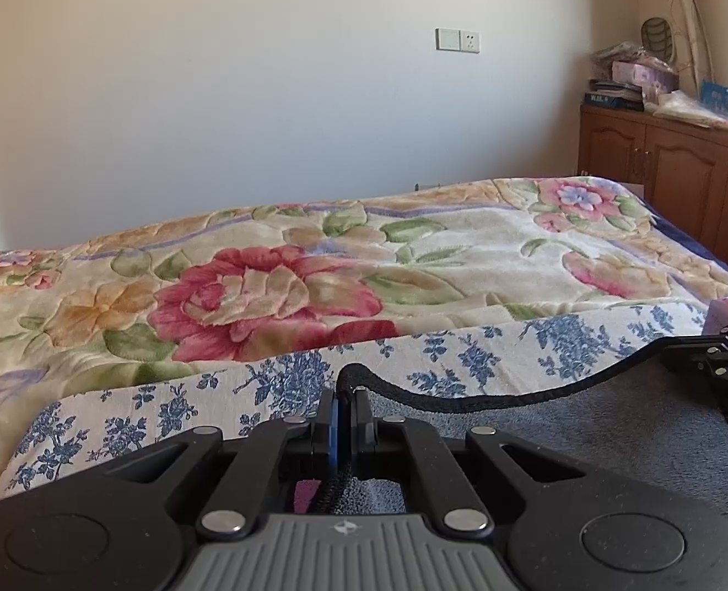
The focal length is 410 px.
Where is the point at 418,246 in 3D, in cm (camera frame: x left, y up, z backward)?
(-7.6, 6.8, -56.9)

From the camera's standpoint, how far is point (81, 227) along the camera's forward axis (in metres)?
1.274

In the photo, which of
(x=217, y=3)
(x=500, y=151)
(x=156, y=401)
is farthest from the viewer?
(x=500, y=151)

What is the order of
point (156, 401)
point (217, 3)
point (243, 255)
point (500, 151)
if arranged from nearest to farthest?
1. point (156, 401)
2. point (243, 255)
3. point (217, 3)
4. point (500, 151)

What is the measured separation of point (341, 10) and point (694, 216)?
1.348 m

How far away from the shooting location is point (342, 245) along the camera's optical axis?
0.570m

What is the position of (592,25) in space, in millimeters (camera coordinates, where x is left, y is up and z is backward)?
(-994, 1166, -1279)

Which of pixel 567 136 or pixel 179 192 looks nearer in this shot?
pixel 179 192

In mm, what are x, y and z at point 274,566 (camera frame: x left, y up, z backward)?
(12, -38, -48)

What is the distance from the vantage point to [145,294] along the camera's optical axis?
0.466m

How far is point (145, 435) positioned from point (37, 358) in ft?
0.767

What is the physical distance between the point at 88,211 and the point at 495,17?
1.690 metres

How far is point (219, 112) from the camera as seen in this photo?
122.8 cm

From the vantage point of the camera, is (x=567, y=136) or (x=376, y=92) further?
(x=567, y=136)

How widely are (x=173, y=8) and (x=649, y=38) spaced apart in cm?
196.7

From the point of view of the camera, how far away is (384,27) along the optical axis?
120.1cm

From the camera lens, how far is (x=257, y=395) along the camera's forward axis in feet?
0.911

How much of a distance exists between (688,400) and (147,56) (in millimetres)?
1551

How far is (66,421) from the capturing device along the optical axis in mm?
241

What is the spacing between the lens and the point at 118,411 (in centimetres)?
25.7

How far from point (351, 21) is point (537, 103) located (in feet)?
2.585

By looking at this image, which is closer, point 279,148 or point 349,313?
point 349,313

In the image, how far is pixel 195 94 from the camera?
3.865 ft
